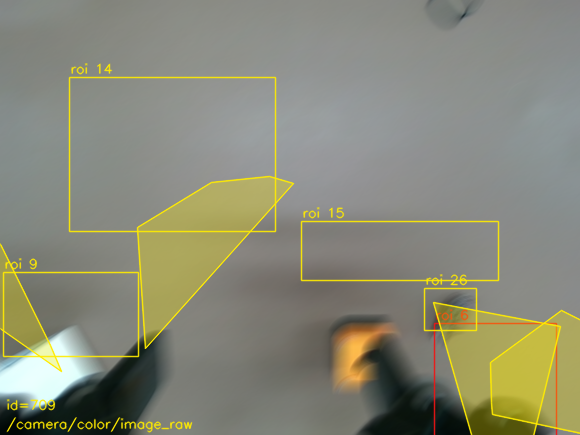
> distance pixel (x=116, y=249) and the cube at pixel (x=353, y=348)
40.4 centimetres
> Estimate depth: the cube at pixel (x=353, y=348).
51.7 centimetres
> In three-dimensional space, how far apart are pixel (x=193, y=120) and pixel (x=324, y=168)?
21.4 centimetres
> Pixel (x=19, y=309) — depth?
58.2 centimetres
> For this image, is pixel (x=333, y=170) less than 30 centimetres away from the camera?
no
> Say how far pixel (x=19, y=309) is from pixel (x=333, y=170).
56.9 centimetres
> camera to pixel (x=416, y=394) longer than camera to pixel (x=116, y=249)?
no
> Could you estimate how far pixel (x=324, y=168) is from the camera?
54.2 centimetres
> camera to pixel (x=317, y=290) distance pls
57.0 centimetres
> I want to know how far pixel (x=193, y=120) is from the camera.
53.4 centimetres
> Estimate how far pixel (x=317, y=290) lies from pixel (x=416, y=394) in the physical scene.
46.8 centimetres
